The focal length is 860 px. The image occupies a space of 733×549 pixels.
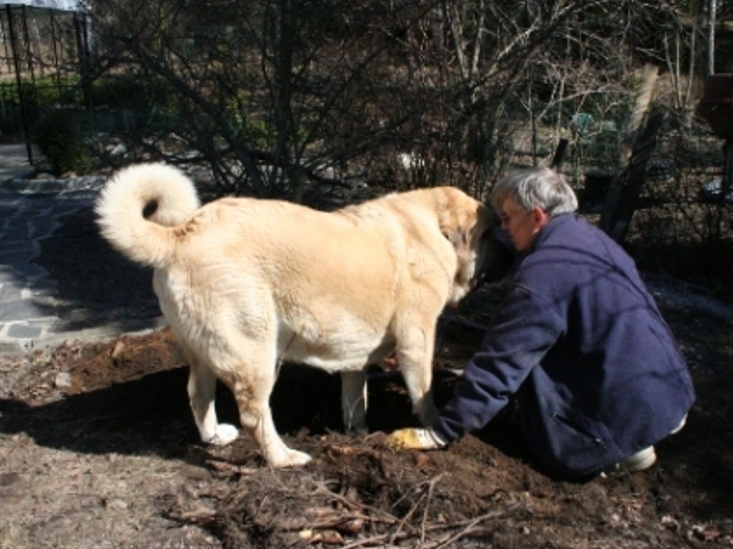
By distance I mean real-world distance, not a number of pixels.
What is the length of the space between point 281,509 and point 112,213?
1.37m

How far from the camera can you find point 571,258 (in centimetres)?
349

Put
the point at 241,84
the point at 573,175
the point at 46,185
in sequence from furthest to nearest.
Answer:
the point at 46,185, the point at 573,175, the point at 241,84

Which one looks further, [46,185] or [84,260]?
[46,185]

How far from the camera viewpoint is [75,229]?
924 centimetres

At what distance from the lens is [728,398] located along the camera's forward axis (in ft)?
15.1

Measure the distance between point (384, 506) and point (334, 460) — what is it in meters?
0.40

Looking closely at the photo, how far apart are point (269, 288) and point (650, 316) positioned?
160cm

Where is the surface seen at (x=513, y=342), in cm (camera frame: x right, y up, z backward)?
(60, -28, -347)

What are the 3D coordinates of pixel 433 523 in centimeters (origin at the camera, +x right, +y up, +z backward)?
(26, -96, -331)

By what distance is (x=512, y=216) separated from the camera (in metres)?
3.78

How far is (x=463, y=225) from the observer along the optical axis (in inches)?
161

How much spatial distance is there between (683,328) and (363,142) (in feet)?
9.15

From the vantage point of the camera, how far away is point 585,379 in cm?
355

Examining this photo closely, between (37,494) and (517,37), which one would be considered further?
(517,37)

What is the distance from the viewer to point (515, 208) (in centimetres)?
374

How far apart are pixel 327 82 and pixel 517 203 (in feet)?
11.2

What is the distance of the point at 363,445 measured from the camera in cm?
381

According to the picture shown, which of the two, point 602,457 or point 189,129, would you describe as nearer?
point 602,457

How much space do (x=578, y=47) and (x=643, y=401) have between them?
5313mm

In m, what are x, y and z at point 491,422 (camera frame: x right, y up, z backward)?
(0.62, -0.73, -4.23)

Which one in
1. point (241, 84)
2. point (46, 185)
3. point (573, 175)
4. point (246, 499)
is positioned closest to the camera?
point (246, 499)

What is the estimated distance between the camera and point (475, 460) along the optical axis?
3.76 meters
